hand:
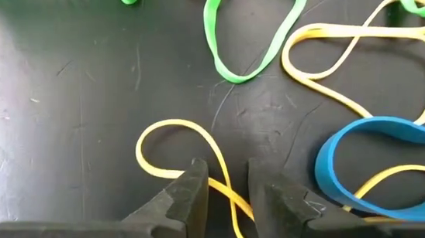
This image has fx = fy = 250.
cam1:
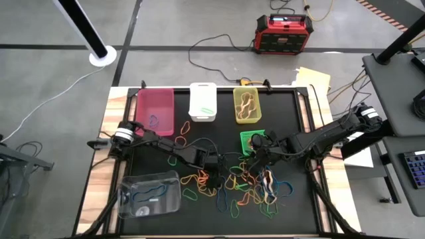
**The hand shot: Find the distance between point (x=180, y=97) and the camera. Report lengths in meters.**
0.12

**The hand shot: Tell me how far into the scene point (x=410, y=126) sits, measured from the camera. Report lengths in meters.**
0.10

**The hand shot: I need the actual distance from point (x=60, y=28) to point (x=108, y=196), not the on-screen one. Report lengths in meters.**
0.09

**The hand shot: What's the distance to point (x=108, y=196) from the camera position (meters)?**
0.11

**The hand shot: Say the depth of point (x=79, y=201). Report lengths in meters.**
0.11

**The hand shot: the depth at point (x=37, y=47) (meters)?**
0.12

